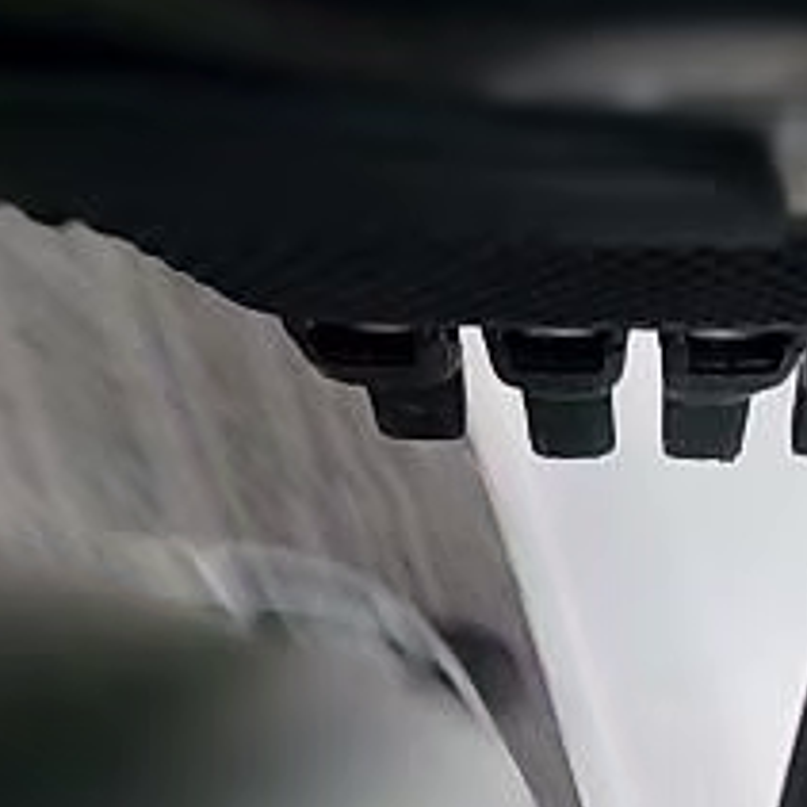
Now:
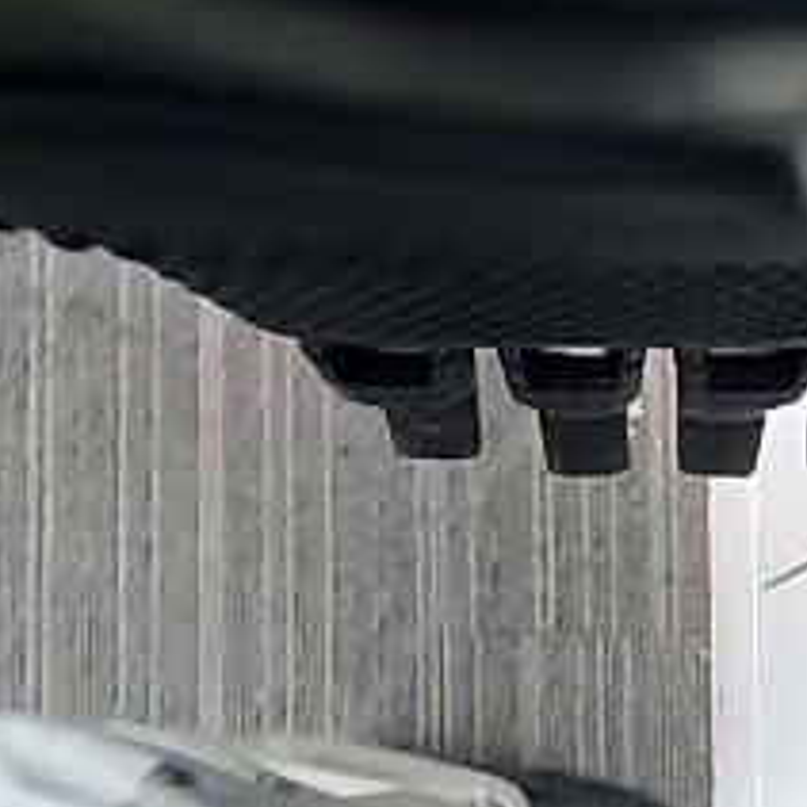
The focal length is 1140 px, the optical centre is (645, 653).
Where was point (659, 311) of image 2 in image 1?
on the gripper
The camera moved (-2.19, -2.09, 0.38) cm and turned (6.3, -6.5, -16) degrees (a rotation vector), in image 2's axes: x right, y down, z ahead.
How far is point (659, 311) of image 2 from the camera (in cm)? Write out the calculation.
Match in image 1: it moves with the camera, so can't triangulate
Depth ≈ 7.4 cm
